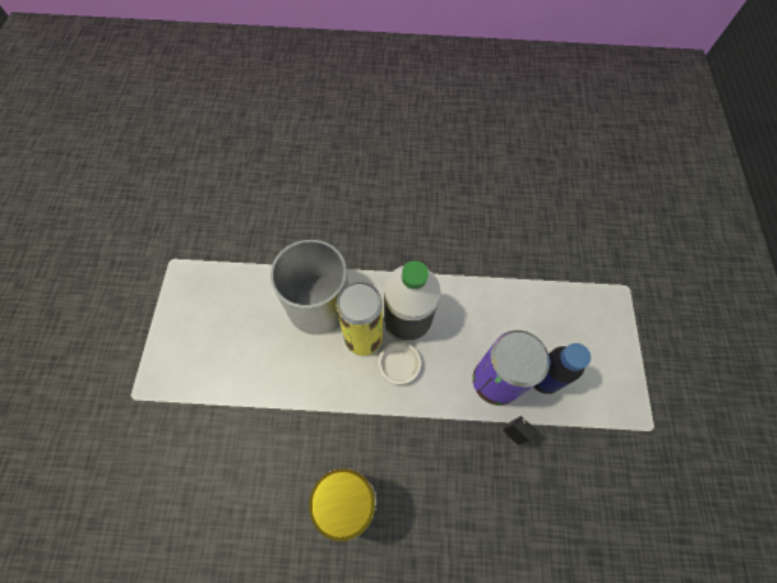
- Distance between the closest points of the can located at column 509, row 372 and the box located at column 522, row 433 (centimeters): 2
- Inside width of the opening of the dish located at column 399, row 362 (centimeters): 5
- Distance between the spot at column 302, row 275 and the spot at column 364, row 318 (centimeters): 18
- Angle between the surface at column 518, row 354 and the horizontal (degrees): 0
